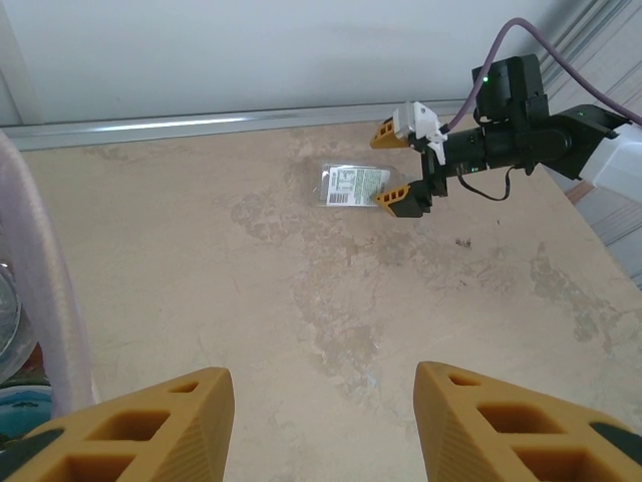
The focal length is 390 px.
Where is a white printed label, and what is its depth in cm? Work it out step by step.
Pixel: (355, 186)
Edges: (357, 205), (359, 167)
Span in the image = √((359 - 357)² + (205 - 167)²) = 38 px
Actual span ≈ 5.3 cm
Depth = focal length · actual span / span in the image = 390 · 5.3 / 38 = 54.4 cm
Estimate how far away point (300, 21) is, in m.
0.587
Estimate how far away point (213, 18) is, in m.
0.532
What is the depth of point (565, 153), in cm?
40.9
